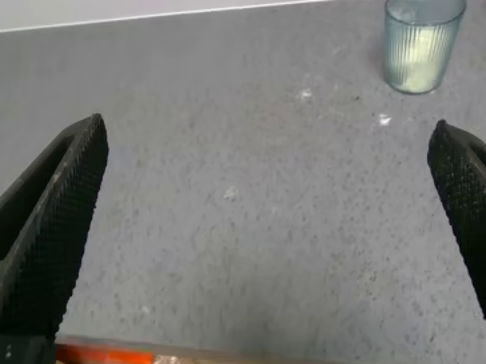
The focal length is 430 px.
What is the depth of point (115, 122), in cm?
62.4
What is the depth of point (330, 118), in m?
0.544
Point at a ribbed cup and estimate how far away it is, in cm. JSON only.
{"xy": [426, 7], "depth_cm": 51.5}
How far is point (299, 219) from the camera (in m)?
0.461
